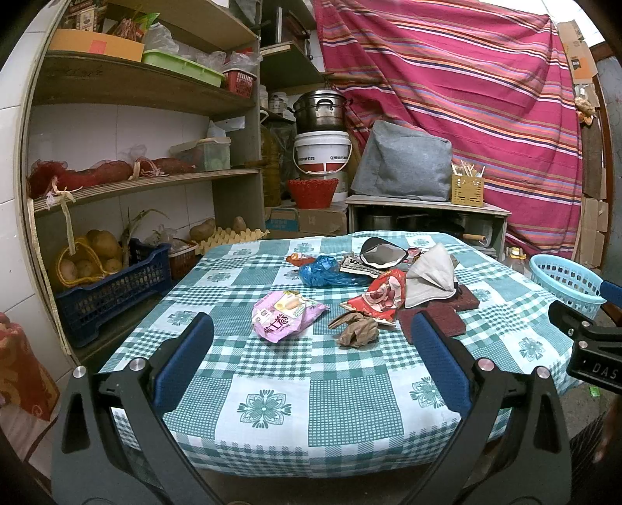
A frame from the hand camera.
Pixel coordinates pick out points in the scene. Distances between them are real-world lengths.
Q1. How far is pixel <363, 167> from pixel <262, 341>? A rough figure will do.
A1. 1.08 m

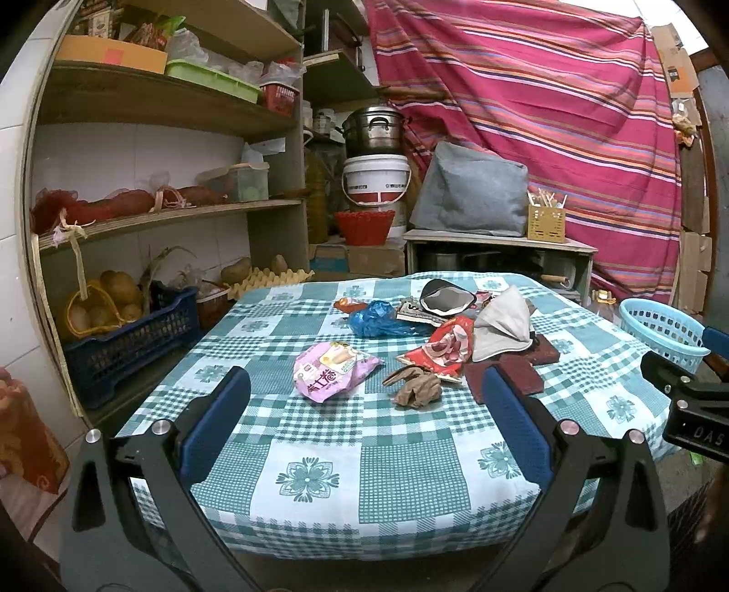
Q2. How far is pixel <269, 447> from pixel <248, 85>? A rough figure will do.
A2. 0.85 m

